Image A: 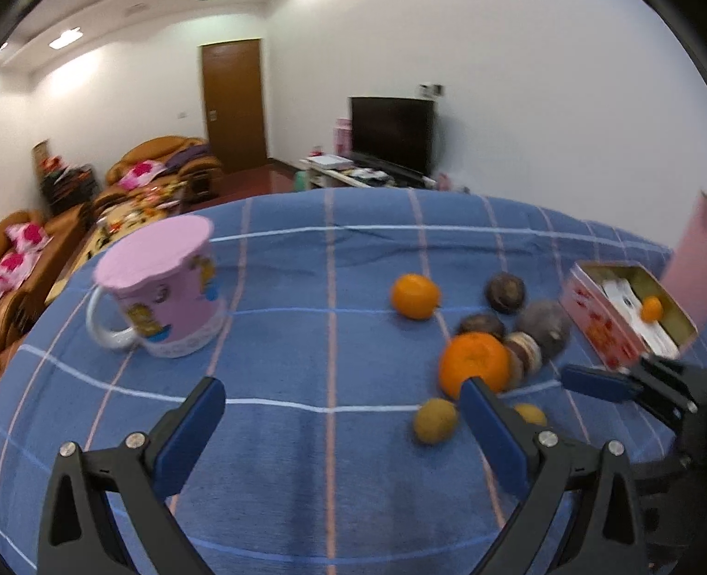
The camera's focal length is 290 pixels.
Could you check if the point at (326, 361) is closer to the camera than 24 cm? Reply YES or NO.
YES
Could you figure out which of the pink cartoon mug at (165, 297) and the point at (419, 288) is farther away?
point at (419, 288)
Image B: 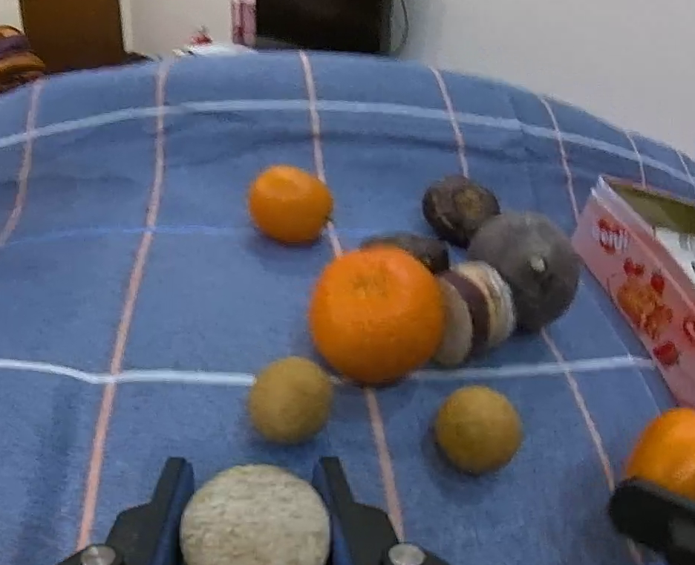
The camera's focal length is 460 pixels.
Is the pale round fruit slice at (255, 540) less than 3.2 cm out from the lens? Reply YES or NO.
NO
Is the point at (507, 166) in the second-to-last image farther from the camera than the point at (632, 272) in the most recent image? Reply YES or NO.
YES
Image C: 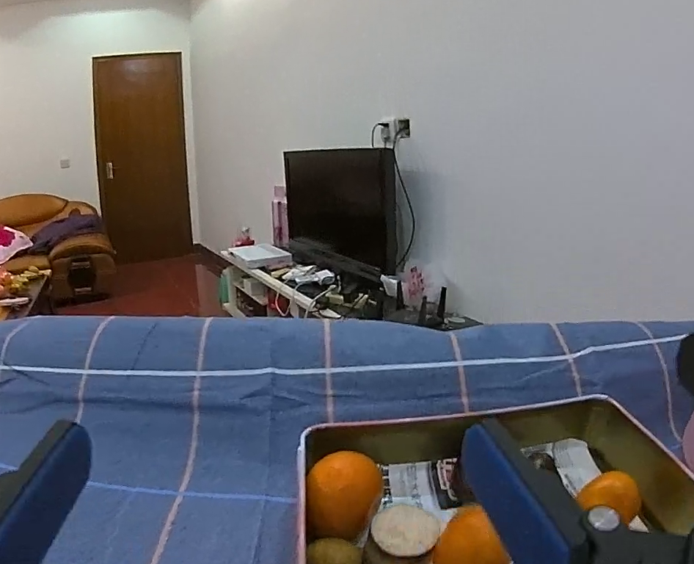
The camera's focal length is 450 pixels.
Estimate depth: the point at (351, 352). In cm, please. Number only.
30.5
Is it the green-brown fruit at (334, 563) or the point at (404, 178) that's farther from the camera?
point at (404, 178)
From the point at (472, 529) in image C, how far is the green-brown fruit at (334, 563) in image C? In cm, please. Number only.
6.2
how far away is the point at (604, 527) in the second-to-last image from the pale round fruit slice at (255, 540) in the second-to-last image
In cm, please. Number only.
12.5
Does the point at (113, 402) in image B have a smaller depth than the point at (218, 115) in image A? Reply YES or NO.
YES
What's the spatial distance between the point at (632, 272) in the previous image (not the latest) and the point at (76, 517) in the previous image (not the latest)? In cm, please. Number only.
27.4
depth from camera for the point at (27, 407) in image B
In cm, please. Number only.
12.0
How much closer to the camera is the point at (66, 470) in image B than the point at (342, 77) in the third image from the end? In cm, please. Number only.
181.9
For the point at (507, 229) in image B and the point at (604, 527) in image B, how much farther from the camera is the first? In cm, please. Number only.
5.4
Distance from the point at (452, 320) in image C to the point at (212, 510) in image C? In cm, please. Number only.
128.1
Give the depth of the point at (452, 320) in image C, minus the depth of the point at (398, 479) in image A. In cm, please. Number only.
130.6
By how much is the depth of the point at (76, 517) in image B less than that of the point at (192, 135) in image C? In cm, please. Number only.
403.0
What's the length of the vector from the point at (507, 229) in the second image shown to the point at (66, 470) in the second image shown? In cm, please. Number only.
18.2
